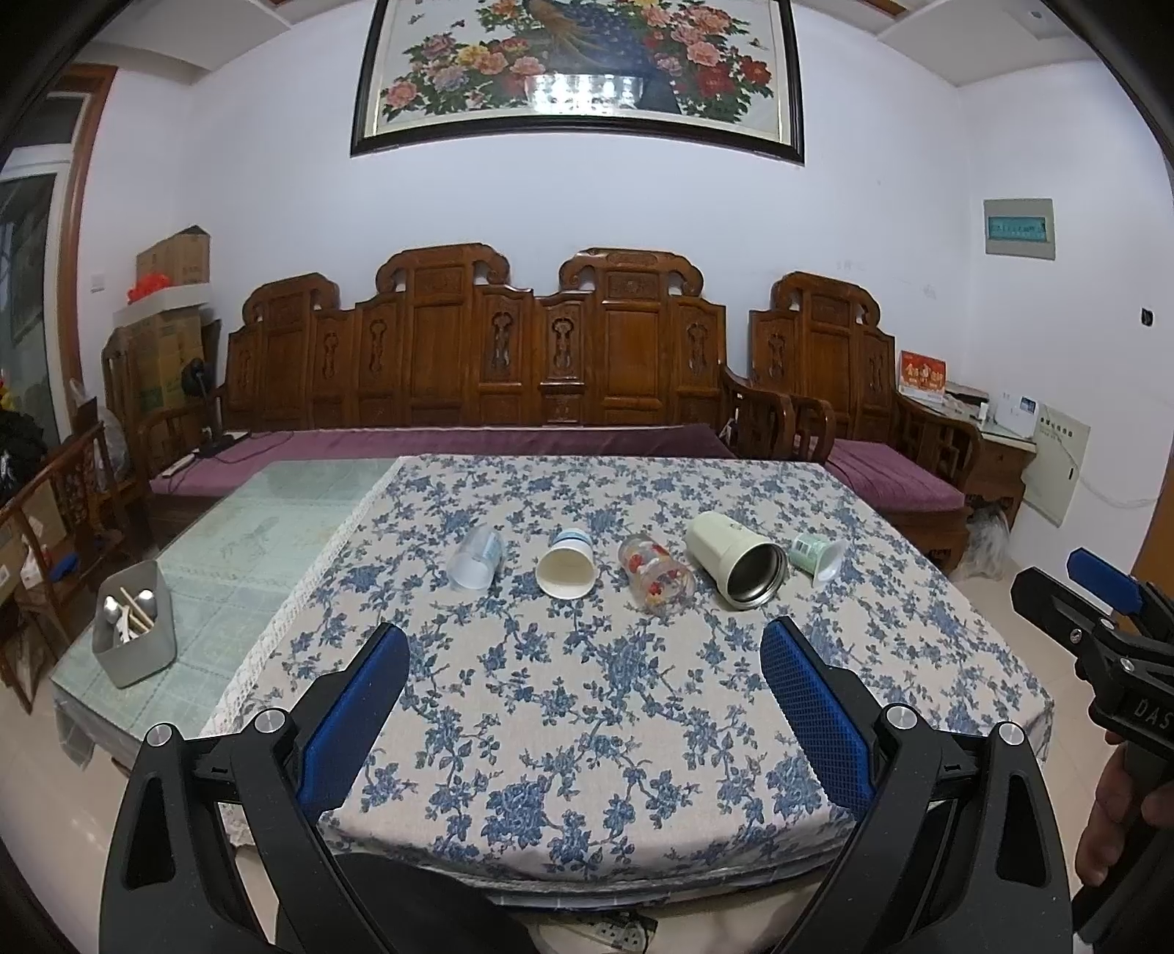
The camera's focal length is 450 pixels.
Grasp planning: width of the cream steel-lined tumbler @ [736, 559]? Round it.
8 cm
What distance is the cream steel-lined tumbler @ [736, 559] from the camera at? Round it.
49 cm
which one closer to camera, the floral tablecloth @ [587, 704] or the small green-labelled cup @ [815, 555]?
the floral tablecloth
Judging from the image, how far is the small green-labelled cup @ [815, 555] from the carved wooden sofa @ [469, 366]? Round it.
135 cm
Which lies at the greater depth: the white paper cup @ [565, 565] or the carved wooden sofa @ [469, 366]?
the carved wooden sofa
